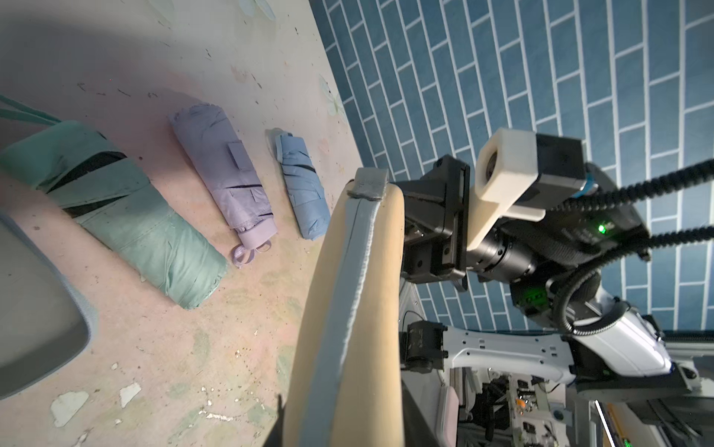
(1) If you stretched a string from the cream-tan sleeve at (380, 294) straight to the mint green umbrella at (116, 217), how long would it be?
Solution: ~8.7 in.
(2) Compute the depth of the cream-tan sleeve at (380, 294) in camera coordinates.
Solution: ~3.2 in.
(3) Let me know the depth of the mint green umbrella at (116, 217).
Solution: ~7.6 in.
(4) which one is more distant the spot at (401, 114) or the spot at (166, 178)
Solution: The spot at (401, 114).
